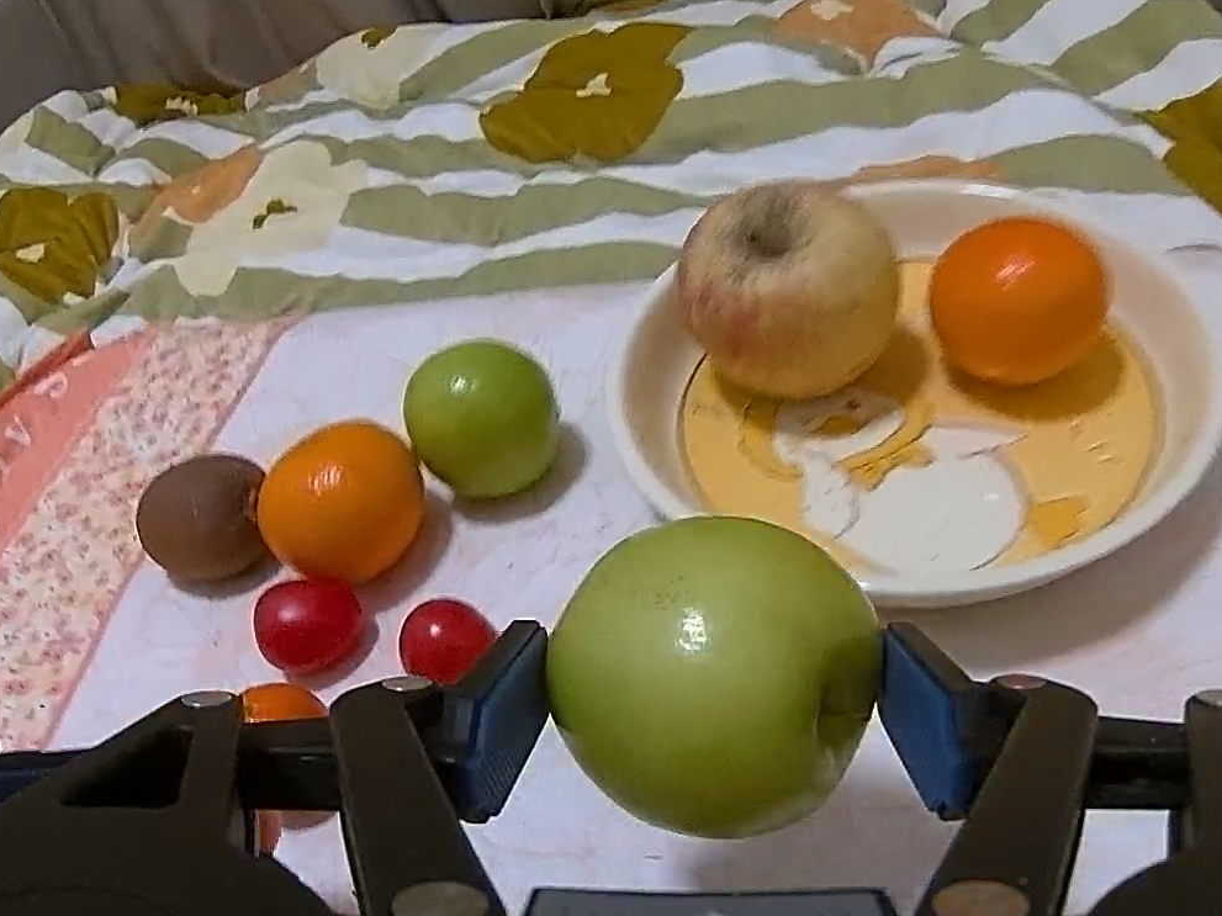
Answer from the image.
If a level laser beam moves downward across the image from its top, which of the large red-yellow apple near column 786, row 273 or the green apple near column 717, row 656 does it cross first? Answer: The large red-yellow apple
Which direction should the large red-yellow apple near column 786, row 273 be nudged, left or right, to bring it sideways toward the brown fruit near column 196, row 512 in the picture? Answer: Left
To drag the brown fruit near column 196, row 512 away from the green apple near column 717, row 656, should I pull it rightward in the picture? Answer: No
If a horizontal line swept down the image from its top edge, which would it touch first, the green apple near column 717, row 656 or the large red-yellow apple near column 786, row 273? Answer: The large red-yellow apple
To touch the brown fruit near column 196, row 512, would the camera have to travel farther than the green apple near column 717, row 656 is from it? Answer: Yes
